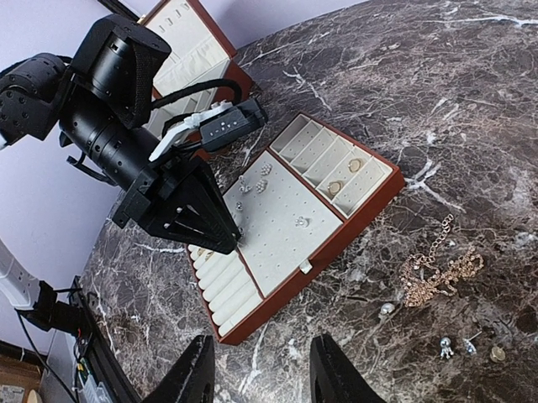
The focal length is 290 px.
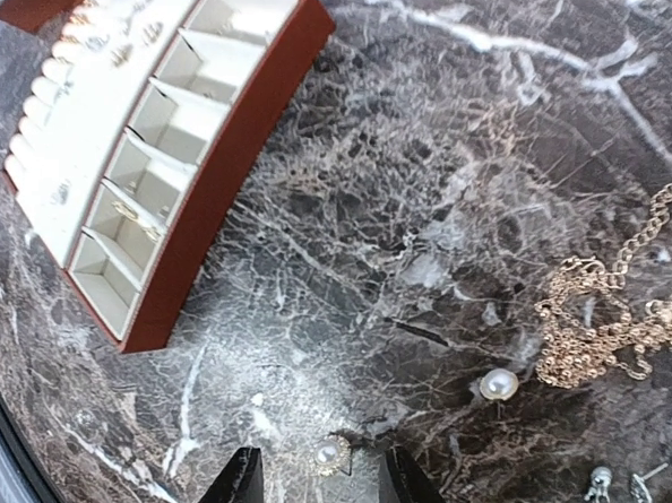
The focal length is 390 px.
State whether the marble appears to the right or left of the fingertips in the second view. right
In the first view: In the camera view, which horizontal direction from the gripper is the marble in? right
